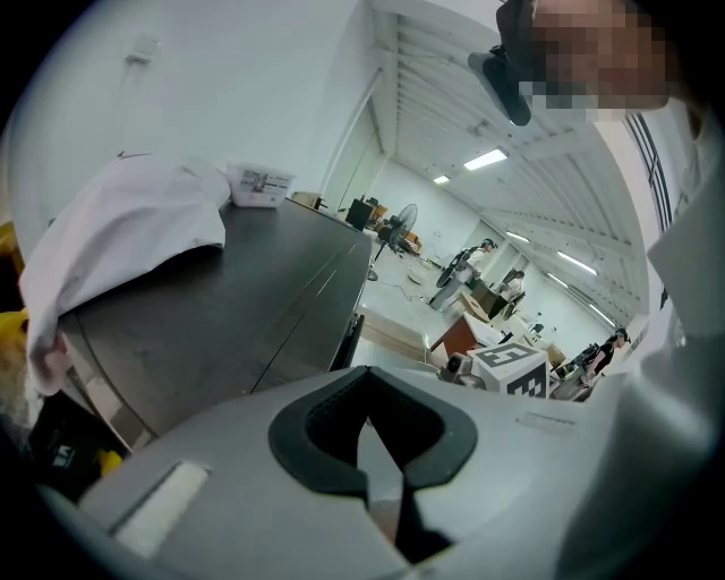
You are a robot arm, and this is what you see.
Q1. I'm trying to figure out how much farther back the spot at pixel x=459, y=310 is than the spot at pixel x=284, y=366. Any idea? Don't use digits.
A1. three hundred forty-three centimetres

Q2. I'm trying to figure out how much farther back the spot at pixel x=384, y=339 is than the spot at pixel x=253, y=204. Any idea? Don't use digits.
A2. one hundred twenty-eight centimetres

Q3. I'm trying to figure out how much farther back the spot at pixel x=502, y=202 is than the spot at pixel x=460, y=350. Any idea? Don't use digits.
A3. two hundred two centimetres

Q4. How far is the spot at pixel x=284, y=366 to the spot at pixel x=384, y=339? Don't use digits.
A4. one hundred fifty-seven centimetres

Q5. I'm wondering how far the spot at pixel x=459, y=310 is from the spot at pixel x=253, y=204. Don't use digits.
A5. four hundred eight centimetres

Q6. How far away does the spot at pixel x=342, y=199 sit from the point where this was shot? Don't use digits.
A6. three hundred forty-five centimetres

